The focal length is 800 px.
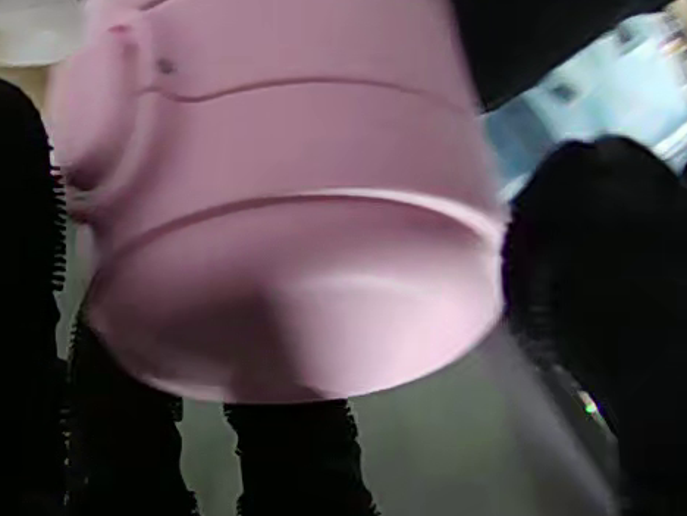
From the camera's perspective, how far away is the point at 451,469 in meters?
1.118

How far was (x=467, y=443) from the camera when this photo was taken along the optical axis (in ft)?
3.852

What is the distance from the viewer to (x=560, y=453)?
4.586ft

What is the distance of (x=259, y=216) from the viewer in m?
0.084

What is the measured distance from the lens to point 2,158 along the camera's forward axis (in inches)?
3.41

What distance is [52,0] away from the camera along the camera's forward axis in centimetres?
73.4
